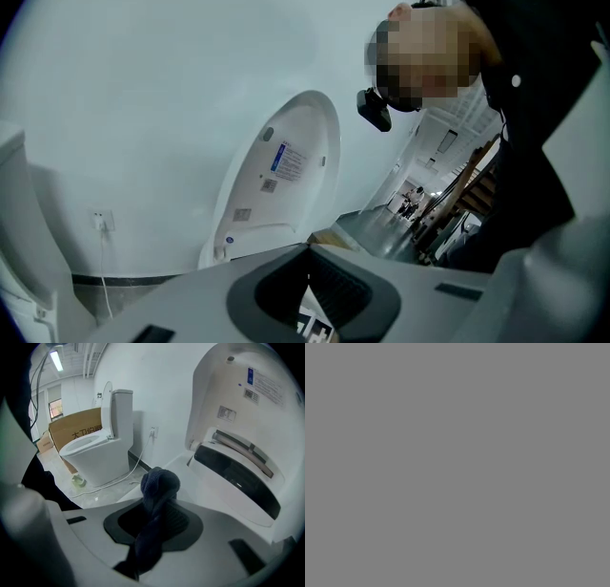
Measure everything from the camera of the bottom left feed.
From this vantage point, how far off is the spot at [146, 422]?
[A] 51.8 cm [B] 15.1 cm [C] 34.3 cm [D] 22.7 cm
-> A
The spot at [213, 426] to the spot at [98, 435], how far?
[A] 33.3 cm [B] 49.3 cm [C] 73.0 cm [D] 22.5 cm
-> C
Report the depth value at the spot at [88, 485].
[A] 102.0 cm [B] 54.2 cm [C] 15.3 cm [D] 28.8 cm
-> B
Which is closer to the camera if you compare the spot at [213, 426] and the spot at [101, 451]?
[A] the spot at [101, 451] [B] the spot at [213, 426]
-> B
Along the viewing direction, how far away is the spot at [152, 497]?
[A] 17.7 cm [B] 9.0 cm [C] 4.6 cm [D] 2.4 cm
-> B
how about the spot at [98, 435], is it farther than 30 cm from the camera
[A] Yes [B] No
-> A
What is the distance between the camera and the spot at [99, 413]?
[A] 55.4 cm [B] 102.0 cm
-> A
